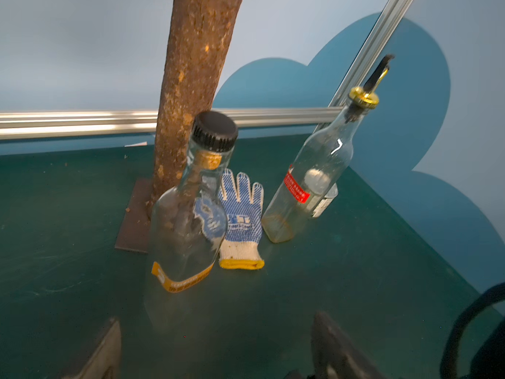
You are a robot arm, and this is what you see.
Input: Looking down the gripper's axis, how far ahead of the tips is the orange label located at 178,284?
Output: 0.093m
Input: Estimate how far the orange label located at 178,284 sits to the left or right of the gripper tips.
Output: Left by 0.033m
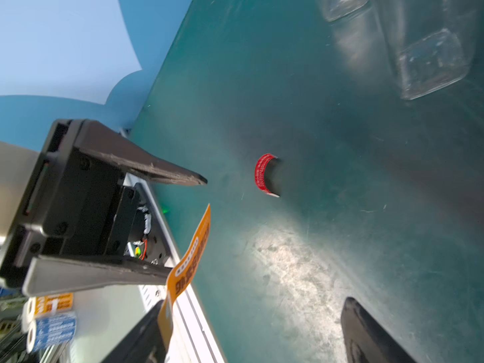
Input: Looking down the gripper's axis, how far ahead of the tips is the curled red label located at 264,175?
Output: 0.220m
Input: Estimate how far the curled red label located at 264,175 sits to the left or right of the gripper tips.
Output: Right by 0.017m
